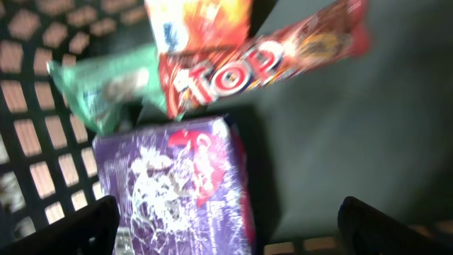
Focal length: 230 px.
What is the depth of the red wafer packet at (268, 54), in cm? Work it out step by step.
Physical size ≈ 17.1 cm
Edge pixels: (163, 88), (363, 25)
Size in the image = √((363 − 163)² + (88 − 25)²) = 210 px
Distance = focal length × physical size / size in the image = 230 × 17.1 / 210 = 18.7 cm
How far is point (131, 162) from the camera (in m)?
0.183
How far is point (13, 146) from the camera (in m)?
0.170
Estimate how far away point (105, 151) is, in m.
0.191
